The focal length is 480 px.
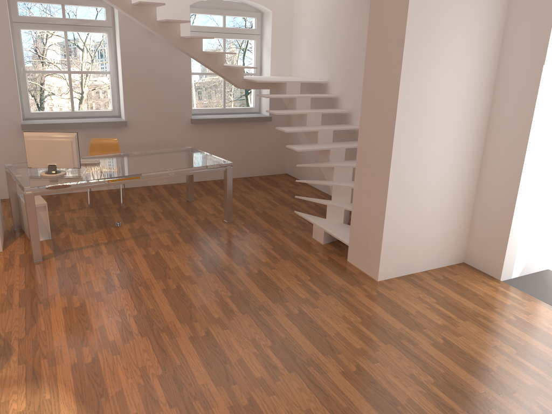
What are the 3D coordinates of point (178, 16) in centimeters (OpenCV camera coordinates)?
(-138, -268, 675)

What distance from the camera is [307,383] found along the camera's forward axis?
3.08 m

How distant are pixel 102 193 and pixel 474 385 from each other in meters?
5.48

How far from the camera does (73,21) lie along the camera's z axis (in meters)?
6.48

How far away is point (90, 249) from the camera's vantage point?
4.95 meters

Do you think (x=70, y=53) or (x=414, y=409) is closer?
(x=414, y=409)

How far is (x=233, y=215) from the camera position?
611cm

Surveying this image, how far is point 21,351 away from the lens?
3.29 m

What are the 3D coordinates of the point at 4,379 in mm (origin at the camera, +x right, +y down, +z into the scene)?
(-1715, 1086, 3015)

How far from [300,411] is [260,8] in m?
6.33

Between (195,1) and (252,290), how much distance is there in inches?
180

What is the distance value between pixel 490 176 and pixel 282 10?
4.41 metres

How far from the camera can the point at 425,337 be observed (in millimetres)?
3630

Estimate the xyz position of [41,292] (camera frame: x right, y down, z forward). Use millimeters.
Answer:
(-2001, 728, 4075)

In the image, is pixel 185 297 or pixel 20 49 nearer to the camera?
pixel 185 297

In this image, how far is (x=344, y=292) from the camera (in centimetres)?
425

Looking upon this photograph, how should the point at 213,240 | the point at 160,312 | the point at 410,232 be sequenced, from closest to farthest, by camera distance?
the point at 160,312
the point at 410,232
the point at 213,240

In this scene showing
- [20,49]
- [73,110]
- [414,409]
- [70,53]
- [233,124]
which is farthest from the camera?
[70,53]

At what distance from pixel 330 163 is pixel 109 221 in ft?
9.03

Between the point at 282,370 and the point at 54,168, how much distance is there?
320 cm

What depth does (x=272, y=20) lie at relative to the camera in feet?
24.2

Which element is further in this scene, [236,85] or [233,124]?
[233,124]

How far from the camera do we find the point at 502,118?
14.4ft
